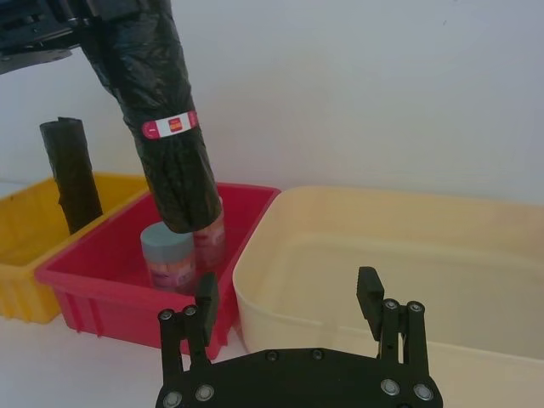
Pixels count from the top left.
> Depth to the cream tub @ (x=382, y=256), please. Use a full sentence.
The camera is separated from the cream tub @ (x=382, y=256) by 0.422 m.
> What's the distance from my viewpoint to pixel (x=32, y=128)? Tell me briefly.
From the lens, pixel (x=32, y=128) is about 0.579 m away.
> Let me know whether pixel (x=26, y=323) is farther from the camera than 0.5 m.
No
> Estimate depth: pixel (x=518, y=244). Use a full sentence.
The estimated depth of pixel (x=518, y=244) from the camera is 0.397 m.
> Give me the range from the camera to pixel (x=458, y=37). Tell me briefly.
By my estimate, pixel (x=458, y=37) is 0.386 m from the camera.
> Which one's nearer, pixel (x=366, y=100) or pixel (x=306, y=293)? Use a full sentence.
Looking at pixel (x=366, y=100) and pixel (x=306, y=293), what sits nearer the lens is pixel (x=306, y=293).
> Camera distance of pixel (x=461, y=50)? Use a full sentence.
The estimated depth of pixel (x=461, y=50) from the camera is 0.390 m.
